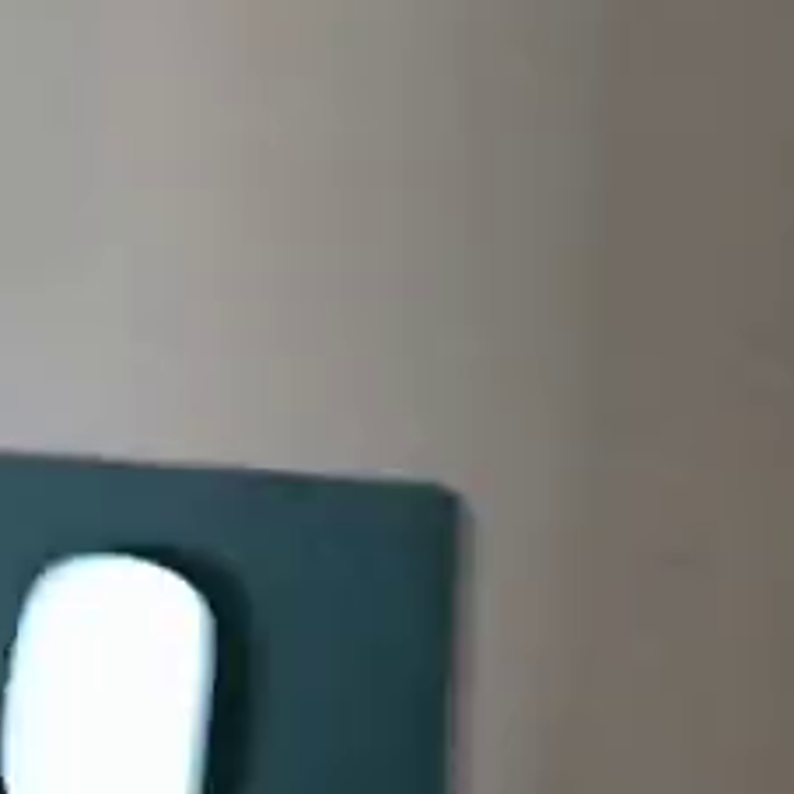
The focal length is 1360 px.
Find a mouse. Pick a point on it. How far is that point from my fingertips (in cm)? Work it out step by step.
Where the fingertips would meet: pixel (423, 781), depth ≈ 15.6 cm
Mouse: pixel (117, 729), depth ≈ 42.0 cm
Ahead = object depth − fingertip depth = 42.0 − 15.6 = 26.4 cm
Right of the fingertips ≈ -11.0 cm
Down from the fingertips ≈ 7.7 cm
Total distance = √(ahead² + right² + down²) = √(26.4² + (-11.0)² + 7.7²) = 29.6 cm
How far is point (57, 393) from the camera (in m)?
0.435
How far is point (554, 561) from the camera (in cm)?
42.5
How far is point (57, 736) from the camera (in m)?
0.422
